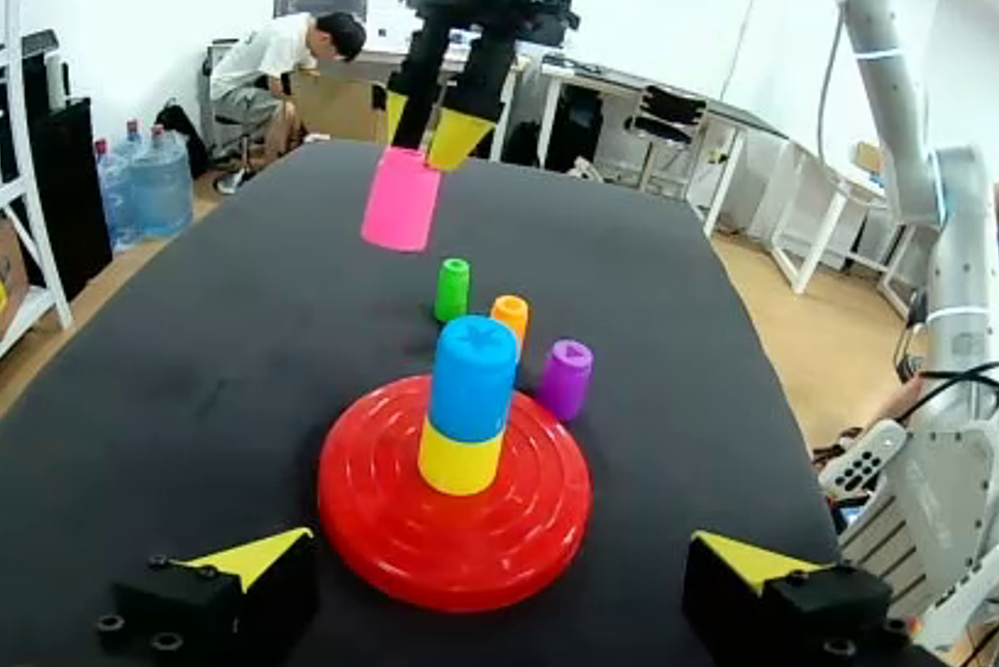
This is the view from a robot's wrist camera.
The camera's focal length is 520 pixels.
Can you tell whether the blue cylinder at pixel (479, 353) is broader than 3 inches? nope
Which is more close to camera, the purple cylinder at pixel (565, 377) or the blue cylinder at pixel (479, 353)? the blue cylinder
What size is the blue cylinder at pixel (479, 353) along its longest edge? roughly 2.5 inches
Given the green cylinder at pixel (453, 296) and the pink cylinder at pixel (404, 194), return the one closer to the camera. the pink cylinder
